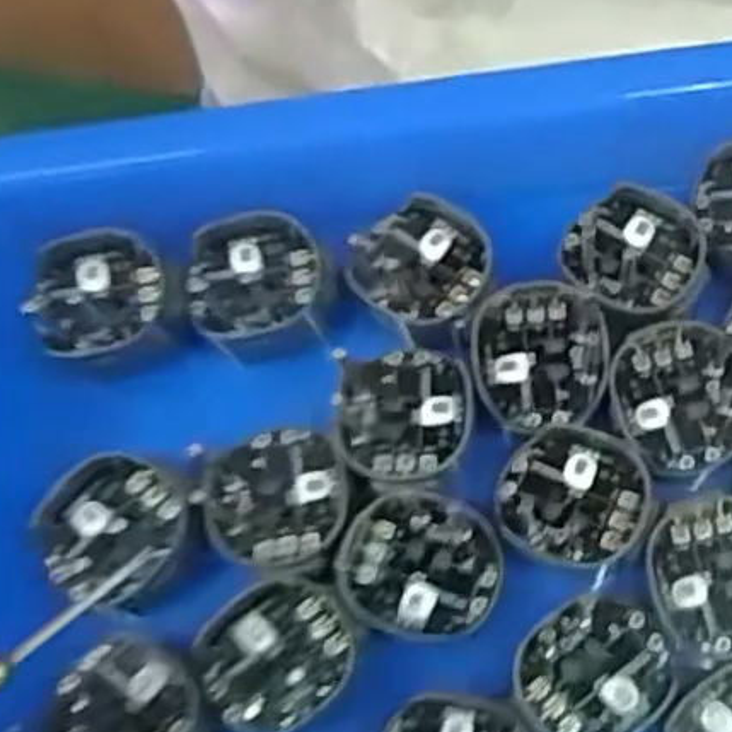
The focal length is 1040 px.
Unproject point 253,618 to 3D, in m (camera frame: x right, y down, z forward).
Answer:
(-0.019, 0.045, 0.185)

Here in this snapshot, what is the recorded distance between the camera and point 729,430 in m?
0.182

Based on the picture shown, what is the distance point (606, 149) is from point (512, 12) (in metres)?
0.130

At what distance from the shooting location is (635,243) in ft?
0.651

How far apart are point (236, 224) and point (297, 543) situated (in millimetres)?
64

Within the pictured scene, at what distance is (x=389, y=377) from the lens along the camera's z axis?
0.649 ft

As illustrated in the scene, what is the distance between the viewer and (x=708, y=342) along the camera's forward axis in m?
0.188

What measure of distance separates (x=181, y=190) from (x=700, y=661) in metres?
0.130

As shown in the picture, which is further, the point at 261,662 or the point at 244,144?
the point at 244,144

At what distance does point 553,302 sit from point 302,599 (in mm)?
72

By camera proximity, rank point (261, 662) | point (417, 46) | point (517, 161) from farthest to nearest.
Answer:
point (417, 46), point (517, 161), point (261, 662)

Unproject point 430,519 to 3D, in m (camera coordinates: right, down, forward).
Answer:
(0.012, 0.028, 0.186)

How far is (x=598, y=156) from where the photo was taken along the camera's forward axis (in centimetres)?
20.4

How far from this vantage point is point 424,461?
19.0 cm

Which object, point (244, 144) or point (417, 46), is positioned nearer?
point (244, 144)

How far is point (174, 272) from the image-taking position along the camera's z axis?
0.689 feet

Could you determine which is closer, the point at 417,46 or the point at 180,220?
the point at 180,220

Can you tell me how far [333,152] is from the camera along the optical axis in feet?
0.679

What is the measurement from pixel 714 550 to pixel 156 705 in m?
0.101

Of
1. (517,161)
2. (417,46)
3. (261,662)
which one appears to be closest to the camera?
(261,662)

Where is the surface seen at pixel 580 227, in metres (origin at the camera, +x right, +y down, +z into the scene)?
(0.042, -0.027, 0.201)

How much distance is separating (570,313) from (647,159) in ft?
0.114

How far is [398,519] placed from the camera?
18.7 cm
